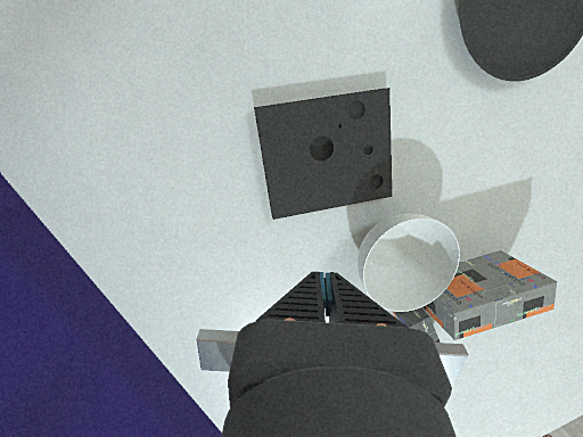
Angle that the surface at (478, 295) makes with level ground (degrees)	90
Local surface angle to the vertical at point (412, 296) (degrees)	12
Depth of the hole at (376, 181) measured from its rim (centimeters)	0.8
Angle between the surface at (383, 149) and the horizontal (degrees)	0
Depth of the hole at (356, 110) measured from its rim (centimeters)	0.5
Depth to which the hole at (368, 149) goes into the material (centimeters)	0.6
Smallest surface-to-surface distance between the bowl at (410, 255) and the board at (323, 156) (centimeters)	2.5
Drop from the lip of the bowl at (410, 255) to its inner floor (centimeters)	6.4
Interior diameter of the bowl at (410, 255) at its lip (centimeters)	12.4
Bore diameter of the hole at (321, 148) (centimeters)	2.9
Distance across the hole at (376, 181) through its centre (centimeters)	1.9
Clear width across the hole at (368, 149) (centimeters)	1.2
